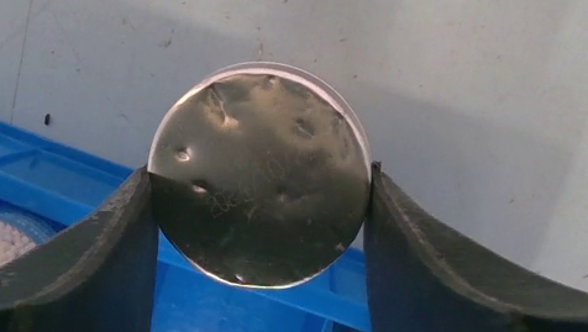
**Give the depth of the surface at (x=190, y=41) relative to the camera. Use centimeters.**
Close to 27.4 centimeters.

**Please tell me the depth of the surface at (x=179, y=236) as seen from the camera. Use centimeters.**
Around 13.7 centimeters.

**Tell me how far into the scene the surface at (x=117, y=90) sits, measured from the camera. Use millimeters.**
The surface at (x=117, y=90) sits about 281 millimeters away.

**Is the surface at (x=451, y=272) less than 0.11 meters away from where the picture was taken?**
yes

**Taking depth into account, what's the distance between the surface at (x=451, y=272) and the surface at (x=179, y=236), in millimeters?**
Straight line: 76 millimeters.

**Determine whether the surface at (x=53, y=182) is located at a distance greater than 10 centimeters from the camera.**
yes

